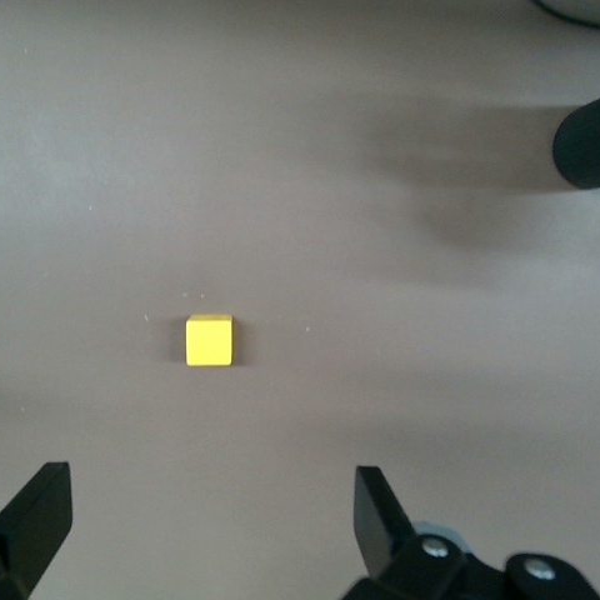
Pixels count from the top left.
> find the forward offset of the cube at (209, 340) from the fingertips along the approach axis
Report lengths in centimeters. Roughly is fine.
37 cm
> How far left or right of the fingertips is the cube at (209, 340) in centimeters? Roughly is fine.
3 cm to the left
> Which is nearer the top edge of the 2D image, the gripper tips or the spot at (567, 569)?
the gripper tips
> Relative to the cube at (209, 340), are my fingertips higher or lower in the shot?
lower
